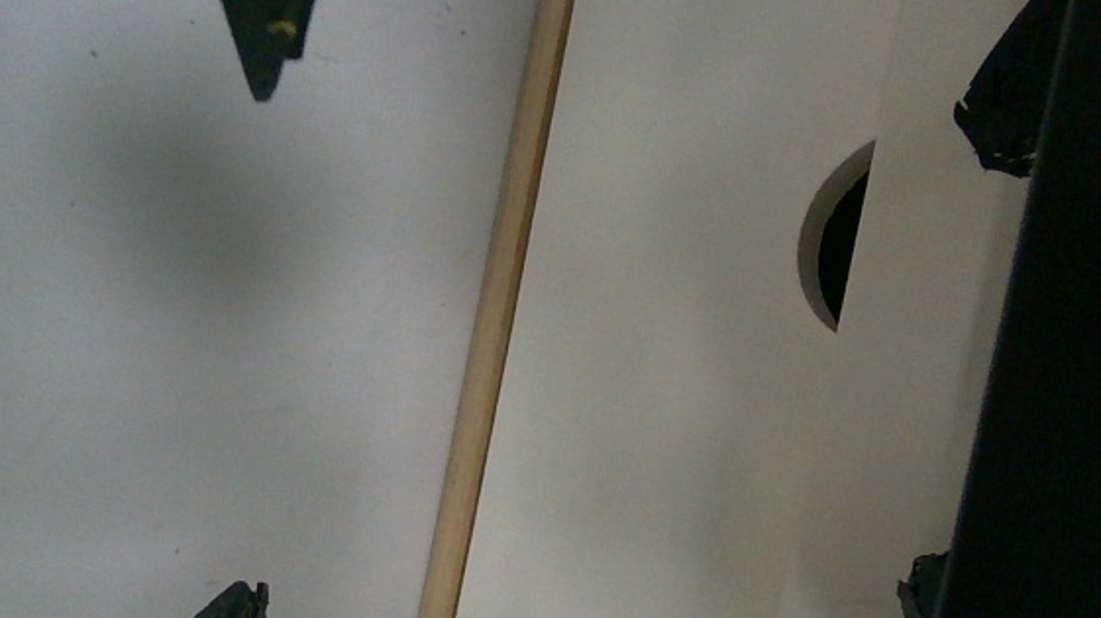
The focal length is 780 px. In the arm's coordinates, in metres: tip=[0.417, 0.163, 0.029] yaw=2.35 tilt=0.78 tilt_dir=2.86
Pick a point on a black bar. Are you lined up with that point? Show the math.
Black bar: at (1015, 522)
Where the gripper would land if lowered vertically: (198, 437)
Offset right in the image ≈ 0.003 m
Offset up in the image ≈ 0.021 m (measured parallel to the ground, though from here the point appears below the landing spot)
Image right, in the arm's axes = (cos(yaw), sin(yaw)) = (cos(2.35), sin(2.35)) = (-0.703, 0.711)
Image up, in the arm's axes = (-sin(yaw), cos(yaw)) = (-0.711, -0.703)
Move = offset right × image right + offset up × image up = 0.003 × (-0.703, 0.711) + 0.021 × (-0.711, -0.703) = (-0.017, -0.013) m
Goal = tip + move = (0.417, 0.163) + (-0.017, -0.013) = (0.400, 0.150) m
Distance to move = √((-0.017)² + (-0.013)²) = 0.021 m
Lined up (within 0.02 m)? 0.021 ≥ 0.02, so no
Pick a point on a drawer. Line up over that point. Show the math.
Drawer: at (652, 424)
Where the gripper would land if lowered vertically: (198, 437)
Offset right in the image ≈ 0.072 m
Offset up in the image ≈ 0.008 m
Image right, in the arm's axes = (cos(yaw), sin(yaw)) = (cos(2.35), sin(2.35)) = (-0.703, 0.711)
Image up, in the arm's axes = (-sin(yaw), cos(yaw)) = (-0.711, -0.703)
Move = offset right × image right + offset up × image up = 0.072 × (-0.703, 0.711) + 0.008 × (-0.711, -0.703) = (-0.056, 0.046) m
Goal = tip + move = (0.417, 0.163) + (-0.056, 0.046) = (0.361, 0.209) m
Distance to move = √((-0.056)² + 0.046²) = 0.072 m
Lined up already (within 0.02 m)? 0.072 ≥ 0.02, so no
